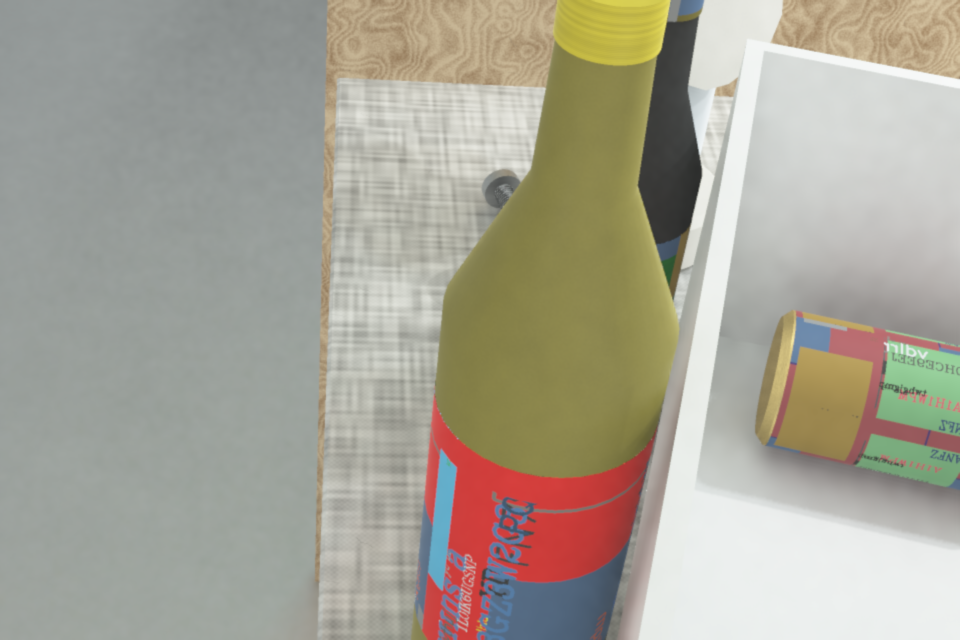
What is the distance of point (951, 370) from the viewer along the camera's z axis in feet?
2.033

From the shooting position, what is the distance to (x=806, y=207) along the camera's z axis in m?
0.667

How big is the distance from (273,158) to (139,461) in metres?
0.681

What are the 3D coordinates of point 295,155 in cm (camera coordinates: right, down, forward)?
(-29.4, -26.2, 218.7)

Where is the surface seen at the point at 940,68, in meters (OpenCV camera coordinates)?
(0.388, -0.212, 1.156)

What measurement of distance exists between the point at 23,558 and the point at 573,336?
1267 millimetres

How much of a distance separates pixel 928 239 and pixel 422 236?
27.4cm

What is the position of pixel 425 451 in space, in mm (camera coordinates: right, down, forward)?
(-26, 62, 646)

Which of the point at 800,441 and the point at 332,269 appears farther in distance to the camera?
the point at 332,269

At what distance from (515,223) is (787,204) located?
29.9cm

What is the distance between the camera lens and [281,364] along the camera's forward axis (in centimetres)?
180.6

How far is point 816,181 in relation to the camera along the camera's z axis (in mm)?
657

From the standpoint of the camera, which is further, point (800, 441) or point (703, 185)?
point (703, 185)

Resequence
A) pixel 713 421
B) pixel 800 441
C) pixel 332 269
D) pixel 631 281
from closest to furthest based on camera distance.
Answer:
pixel 631 281, pixel 800 441, pixel 713 421, pixel 332 269

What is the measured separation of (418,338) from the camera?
708 millimetres

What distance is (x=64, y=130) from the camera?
85.88 inches

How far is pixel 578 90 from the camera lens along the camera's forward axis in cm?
37.2

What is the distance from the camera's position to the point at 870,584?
60.4 centimetres

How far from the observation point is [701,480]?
2.111ft

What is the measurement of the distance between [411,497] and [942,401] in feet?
0.795

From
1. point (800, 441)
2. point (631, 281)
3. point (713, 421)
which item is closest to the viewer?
point (631, 281)

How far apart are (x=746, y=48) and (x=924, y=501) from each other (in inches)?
8.98

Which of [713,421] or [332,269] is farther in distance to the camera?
[332,269]
